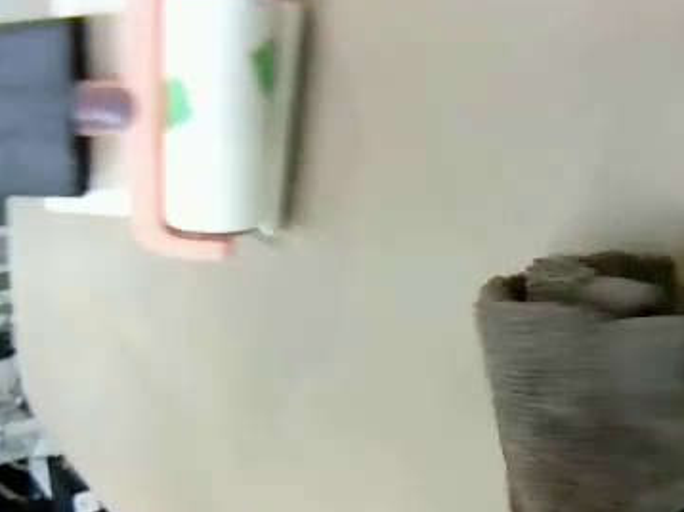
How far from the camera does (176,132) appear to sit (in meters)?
0.29

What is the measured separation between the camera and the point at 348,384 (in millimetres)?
317

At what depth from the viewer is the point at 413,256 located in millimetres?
278

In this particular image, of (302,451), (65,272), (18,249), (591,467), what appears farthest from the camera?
(18,249)

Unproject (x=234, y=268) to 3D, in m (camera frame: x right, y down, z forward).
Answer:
(-0.058, 0.006, 0.375)

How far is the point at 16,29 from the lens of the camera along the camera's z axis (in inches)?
11.27

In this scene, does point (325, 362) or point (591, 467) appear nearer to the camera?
point (591, 467)

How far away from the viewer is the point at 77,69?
0.29 m

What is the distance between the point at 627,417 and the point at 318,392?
0.21 meters

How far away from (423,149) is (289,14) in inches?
3.64

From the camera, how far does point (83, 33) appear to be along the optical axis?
29.2cm

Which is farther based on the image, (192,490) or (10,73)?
(192,490)

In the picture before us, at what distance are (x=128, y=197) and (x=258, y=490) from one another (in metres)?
0.18

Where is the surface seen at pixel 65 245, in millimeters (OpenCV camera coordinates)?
(-238, -13, 571)

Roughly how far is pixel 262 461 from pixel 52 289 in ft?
1.09

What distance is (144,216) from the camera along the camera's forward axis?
0.31 meters

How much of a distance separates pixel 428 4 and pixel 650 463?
18.9 cm

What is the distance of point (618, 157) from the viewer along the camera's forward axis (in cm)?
20.7

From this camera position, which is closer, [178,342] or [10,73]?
[10,73]

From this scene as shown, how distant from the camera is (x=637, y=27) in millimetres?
196

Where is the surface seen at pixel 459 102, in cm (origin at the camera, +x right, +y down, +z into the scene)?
(4.2, -5.7, 25.1)

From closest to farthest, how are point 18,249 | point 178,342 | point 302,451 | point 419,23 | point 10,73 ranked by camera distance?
point 419,23, point 10,73, point 302,451, point 178,342, point 18,249

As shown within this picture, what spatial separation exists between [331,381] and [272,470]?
0.09 m
